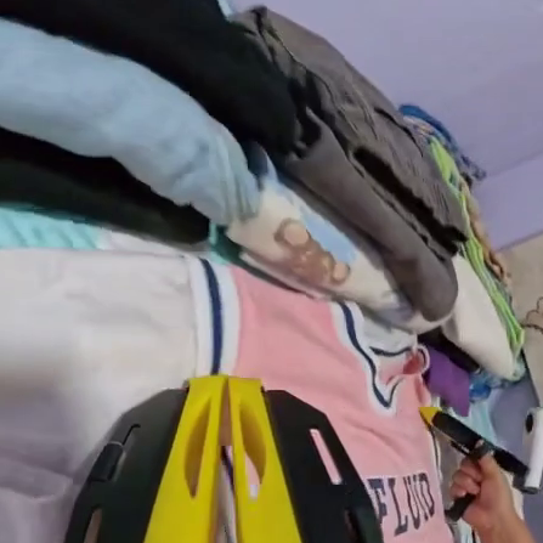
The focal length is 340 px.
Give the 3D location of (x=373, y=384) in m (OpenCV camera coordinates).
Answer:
(0.109, 0.112, 0.336)

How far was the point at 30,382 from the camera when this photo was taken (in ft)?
0.360

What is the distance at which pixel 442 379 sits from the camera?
53.5 cm

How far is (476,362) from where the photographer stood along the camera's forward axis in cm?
63.5

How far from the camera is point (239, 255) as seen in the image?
0.261 meters

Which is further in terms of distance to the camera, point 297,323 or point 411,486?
point 411,486

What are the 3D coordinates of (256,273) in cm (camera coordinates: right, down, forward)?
(-1.1, 0.2, 27.4)

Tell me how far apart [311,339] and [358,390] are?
8.3 cm

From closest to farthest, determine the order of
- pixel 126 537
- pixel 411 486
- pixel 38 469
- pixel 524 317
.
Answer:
pixel 126 537, pixel 38 469, pixel 411 486, pixel 524 317

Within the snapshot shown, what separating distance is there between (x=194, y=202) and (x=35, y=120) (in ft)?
0.296

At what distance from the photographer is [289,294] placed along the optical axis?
0.282m

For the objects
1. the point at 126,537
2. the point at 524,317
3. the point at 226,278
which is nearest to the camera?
the point at 126,537

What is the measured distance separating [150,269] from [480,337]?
1.934ft

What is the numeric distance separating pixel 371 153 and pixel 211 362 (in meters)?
0.193

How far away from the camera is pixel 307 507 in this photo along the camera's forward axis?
65 millimetres

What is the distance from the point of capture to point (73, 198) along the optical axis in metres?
0.156

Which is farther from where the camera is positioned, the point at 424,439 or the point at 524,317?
the point at 524,317

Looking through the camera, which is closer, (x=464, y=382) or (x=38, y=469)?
(x=38, y=469)

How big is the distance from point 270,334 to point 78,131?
6.70 inches

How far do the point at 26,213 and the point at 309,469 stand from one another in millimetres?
172

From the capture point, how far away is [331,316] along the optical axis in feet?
1.013

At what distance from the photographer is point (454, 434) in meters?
0.401

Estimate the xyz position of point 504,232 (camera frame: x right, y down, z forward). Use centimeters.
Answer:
(107.0, -24.8, 142.1)
